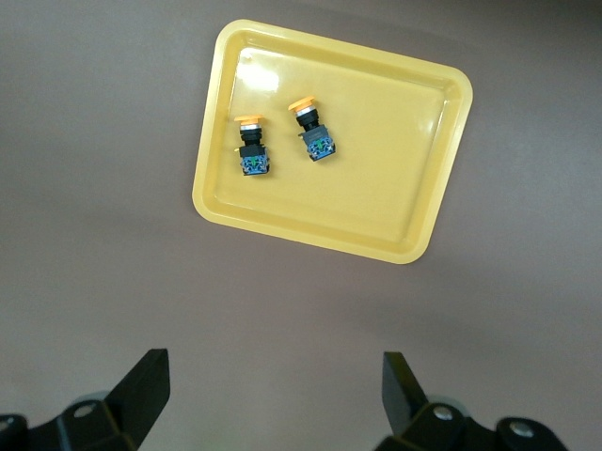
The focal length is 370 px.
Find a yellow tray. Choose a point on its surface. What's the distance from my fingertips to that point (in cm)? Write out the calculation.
Where the fingertips would meet: pixel (279, 359), depth: about 16.4 cm
Yellow tray: pixel (395, 216), depth: about 52.4 cm
Forward = object depth - fingertip depth = 52.4 - 16.4 = 36.0 cm
Right of the fingertips: about 14.3 cm
Down from the fingertips: about -7.5 cm
Total distance = sqrt(forward^2 + right^2 + down^2) = sqrt(36.0^2 + 14.3^2 + (-7.5)^2) = 39.5 cm
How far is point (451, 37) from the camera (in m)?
0.470
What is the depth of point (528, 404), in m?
0.578
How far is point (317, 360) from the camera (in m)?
0.577
